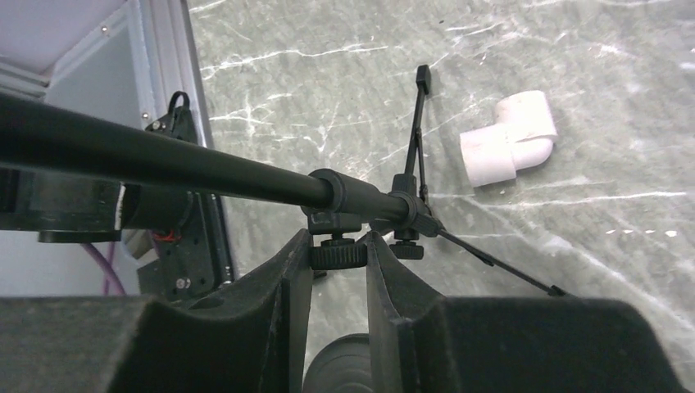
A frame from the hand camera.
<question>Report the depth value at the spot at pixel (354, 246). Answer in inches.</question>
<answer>around 4.9 inches</answer>
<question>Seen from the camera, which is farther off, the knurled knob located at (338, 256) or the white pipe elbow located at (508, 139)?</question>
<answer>the white pipe elbow</answer>
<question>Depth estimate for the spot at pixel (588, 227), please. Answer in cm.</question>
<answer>around 22.4 centimeters</answer>
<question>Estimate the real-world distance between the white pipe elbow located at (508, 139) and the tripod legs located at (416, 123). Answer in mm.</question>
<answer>around 71 millimeters</answer>
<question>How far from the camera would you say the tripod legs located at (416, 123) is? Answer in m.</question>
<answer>around 0.267 meters</answer>
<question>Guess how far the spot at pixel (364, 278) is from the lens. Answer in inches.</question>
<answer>around 11.2 inches</answer>
